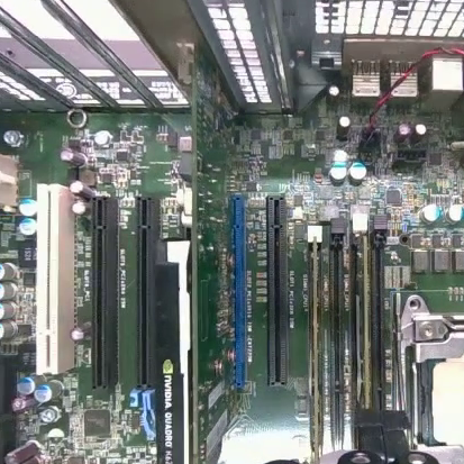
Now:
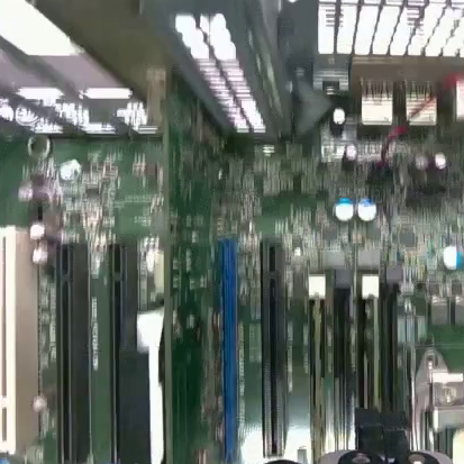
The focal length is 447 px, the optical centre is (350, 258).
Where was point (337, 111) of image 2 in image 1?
[332, 88]
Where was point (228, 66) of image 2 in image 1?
[244, 40]
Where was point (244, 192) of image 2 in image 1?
[252, 157]
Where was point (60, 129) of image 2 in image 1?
[96, 102]
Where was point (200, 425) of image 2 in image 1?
[216, 340]
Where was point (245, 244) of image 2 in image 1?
[253, 201]
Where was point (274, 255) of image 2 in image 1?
[279, 207]
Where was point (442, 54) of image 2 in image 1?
[419, 33]
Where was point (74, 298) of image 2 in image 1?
[106, 246]
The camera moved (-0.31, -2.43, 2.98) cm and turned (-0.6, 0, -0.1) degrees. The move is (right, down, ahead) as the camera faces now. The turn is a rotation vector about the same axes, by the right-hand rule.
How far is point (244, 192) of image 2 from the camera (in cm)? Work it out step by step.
In image 1: (252, 157)
Lens distortion: small
Without the rotation = (252, 157) rotated by (0.6, 0, 0.1) degrees = (252, 152)
Disparity in y = 152 − 192 = -40 px
Pixels from centre = 152 − 258 = -106 px
Depth = (focal length × move down − pixels from centre × move ahead) / disparity = (447 × (-2.43) − (-106) × 2.98) / (-40) = (-1086.21 − (-315.88)) / (-40) = -770.33 / (-40) = 19.3 cm
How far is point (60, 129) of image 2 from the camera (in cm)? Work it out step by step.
In image 1: (96, 102)
Lens distortion: too large to triangulate
Depth by eye ≈ 17.4 cm
